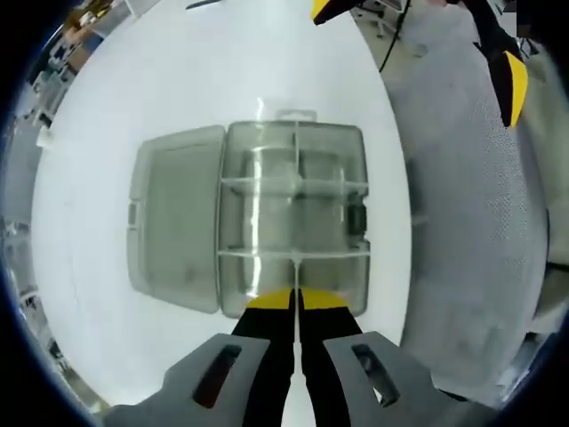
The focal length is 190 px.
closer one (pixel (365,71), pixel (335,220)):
pixel (335,220)
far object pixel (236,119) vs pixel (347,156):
pixel (236,119)
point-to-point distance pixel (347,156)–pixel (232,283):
6.1in
